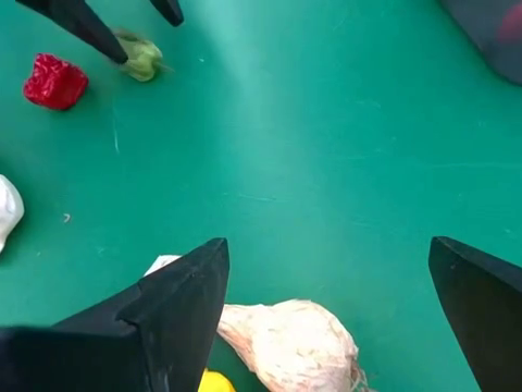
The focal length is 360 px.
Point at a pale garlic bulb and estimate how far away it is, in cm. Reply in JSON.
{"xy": [294, 340], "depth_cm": 13.6}
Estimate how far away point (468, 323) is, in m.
0.088
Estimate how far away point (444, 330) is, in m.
0.176
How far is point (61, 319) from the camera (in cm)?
17.2
